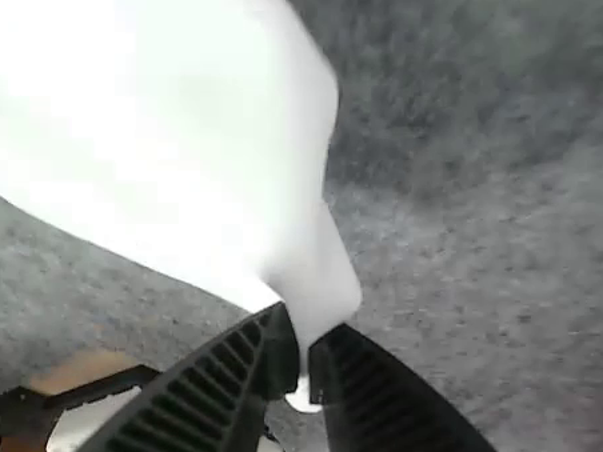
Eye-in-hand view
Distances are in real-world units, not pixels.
Euclidean the spot at pixel x=372, y=228–the spot at pixel x=16, y=440 - 22.3 cm
Euclidean the spot at pixel x=300, y=158–the spot at pixel x=286, y=430 - 15.2 cm
Euclidean the spot at pixel x=198, y=380–the spot at pixel x=143, y=358 - 13.9 cm
the spot at pixel x=198, y=380 depth (from camera) - 10.6 cm
depth at the spot at pixel x=372, y=228 - 17.2 cm
viewer distance to the spot at pixel x=447, y=443 - 9.0 cm
lens-to-spot at pixel x=143, y=358 distance - 23.6 cm
the spot at pixel x=300, y=158 distance to camera - 13.2 cm
